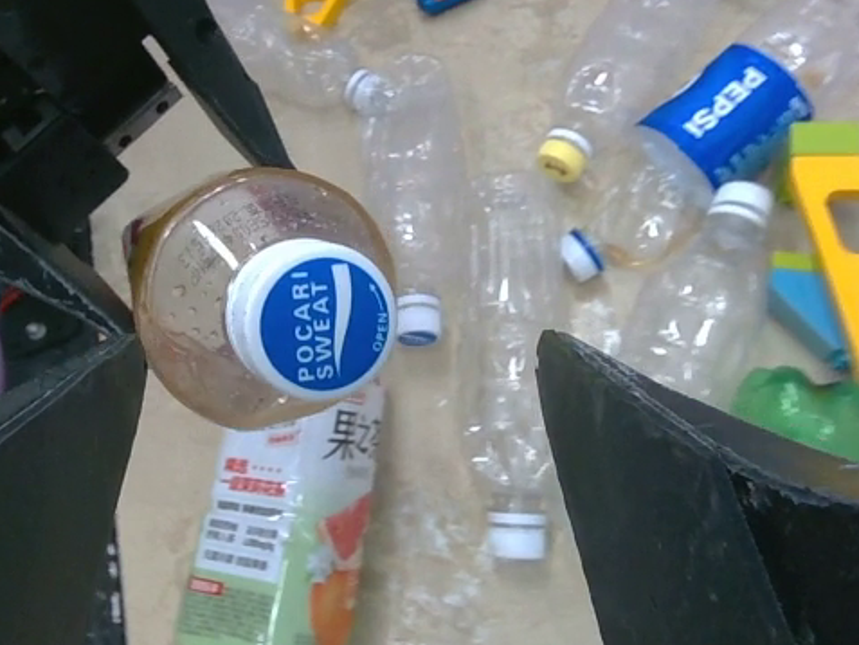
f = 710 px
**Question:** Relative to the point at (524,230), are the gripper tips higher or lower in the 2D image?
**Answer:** Lower.

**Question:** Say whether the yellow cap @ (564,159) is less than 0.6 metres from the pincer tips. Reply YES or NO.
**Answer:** YES.

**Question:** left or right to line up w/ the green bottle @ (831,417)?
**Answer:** Right.

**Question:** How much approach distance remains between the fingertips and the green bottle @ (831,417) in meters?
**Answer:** 0.066 metres.

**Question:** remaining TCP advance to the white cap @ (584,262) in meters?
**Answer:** 0.189 metres.

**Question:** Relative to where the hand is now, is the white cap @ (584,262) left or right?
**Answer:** Right.

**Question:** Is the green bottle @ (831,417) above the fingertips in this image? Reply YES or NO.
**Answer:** NO.

